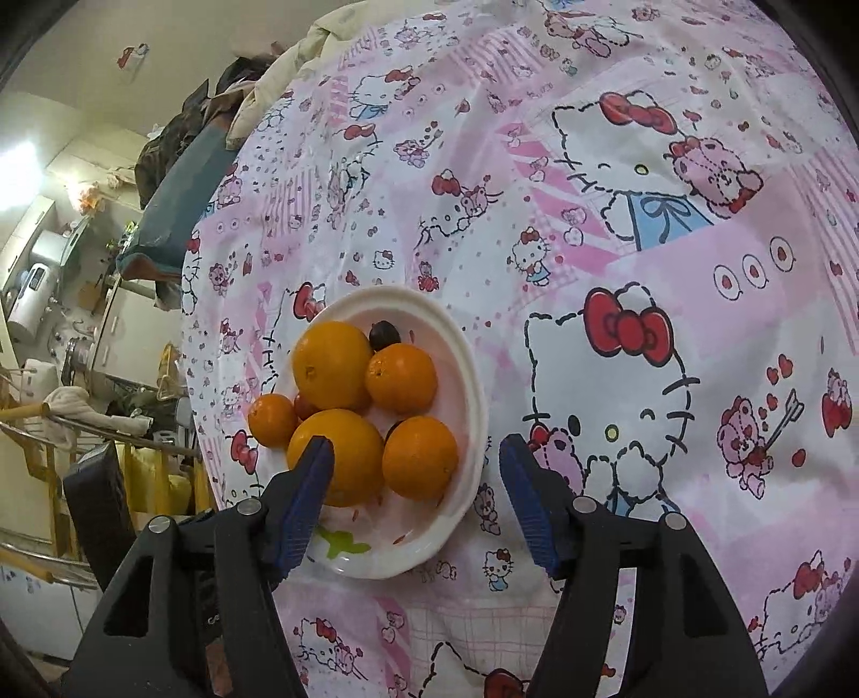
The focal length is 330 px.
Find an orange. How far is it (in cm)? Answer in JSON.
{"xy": [356, 442], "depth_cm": 18.4}
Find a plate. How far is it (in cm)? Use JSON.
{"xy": [380, 539], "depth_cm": 18.9}
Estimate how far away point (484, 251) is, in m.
0.198
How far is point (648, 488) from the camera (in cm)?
10.9
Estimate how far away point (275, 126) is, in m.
0.437
